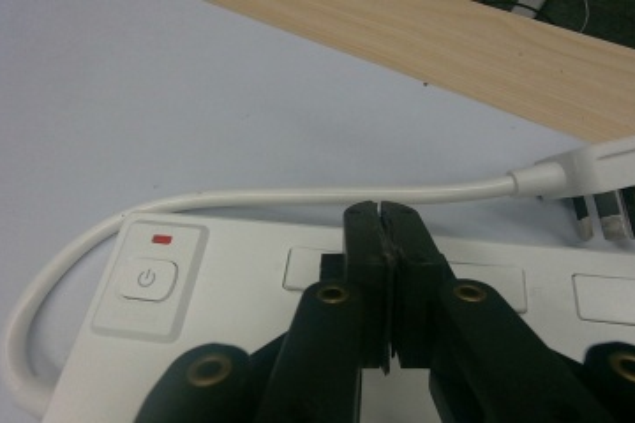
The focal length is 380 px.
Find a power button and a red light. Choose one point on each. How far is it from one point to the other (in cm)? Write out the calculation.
Power button: at (147, 275), depth ≈ 12.4 cm
Red light: at (163, 240), depth ≈ 12.9 cm
Gap across the image ≈ 1.1 cm
Depth gap = 12.9 - 12.4 = 0.5 cm
Distance = √(gap across the image² + depth gap²) = √(1.1² + 0.5²) = 1.2 cm
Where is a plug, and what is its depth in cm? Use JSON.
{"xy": [600, 171], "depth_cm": 12.3}
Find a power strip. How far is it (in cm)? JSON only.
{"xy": [205, 277], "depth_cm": 12.4}
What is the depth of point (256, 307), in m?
0.118
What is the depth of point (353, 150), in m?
0.173
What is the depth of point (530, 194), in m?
0.138
